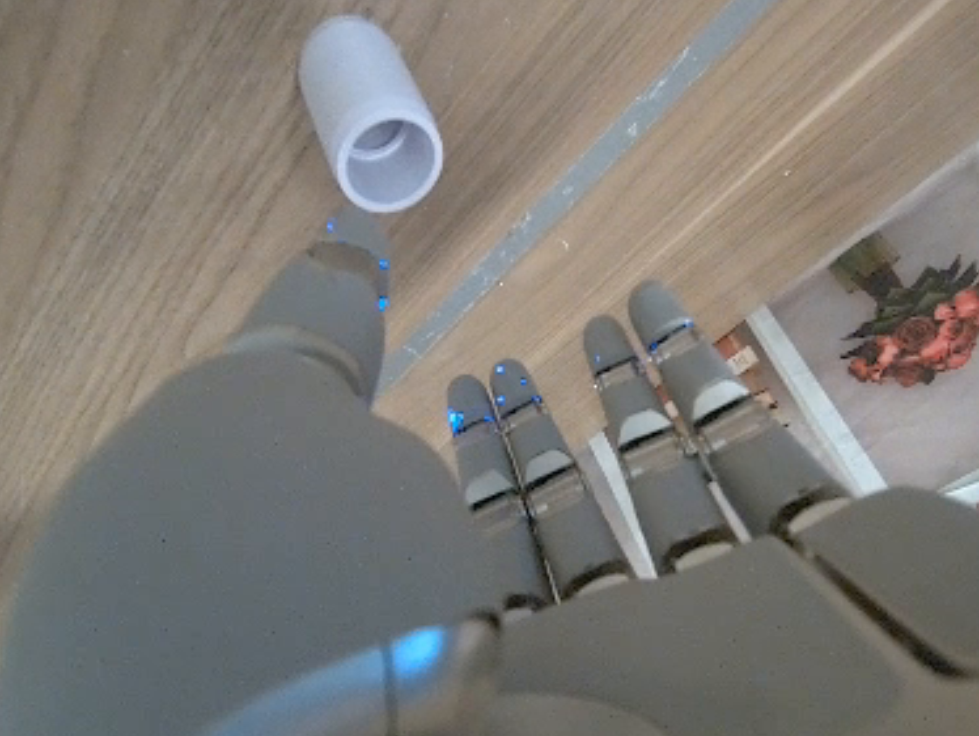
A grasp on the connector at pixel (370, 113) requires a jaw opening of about 3.1 cm.
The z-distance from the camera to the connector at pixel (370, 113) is 15.9 cm.
